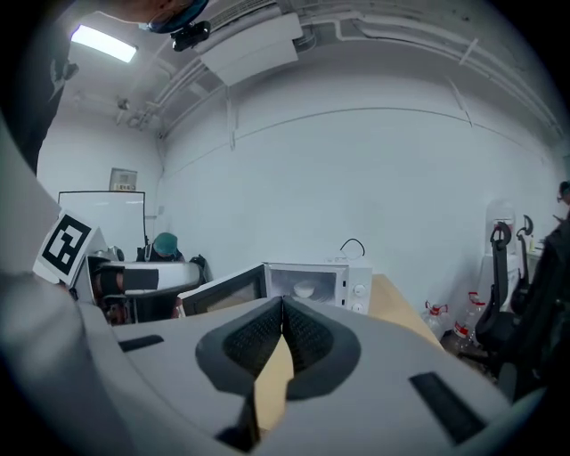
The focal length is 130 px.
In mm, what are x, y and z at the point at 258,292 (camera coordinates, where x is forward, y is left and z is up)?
(509, 109, -262)

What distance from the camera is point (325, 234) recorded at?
97.2 cm

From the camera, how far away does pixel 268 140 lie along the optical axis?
3.537 ft

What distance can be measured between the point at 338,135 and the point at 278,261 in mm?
1031

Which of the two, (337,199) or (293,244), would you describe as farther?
(293,244)

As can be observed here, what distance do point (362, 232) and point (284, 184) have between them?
27.16 inches

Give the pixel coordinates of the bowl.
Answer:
(303, 289)

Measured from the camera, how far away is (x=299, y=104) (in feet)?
3.188

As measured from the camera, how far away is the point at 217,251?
4.338ft

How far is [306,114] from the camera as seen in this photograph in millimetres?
959

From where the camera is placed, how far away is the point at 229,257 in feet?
4.177

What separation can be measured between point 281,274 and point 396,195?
94.9 centimetres

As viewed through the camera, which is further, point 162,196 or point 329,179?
point 162,196

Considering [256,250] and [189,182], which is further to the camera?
[189,182]

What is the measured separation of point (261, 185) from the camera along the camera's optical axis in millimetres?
1117

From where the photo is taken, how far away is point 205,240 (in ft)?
4.515

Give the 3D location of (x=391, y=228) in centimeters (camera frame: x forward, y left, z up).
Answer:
(81.7, -75.4, -0.3)

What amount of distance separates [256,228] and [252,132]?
3.074ft
